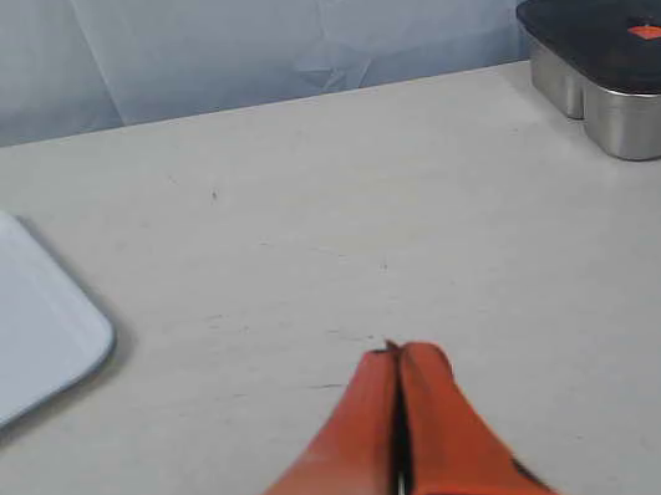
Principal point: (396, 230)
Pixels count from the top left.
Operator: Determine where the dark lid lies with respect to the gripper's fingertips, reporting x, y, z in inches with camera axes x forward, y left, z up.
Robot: 13.5, -7.3, 6.1
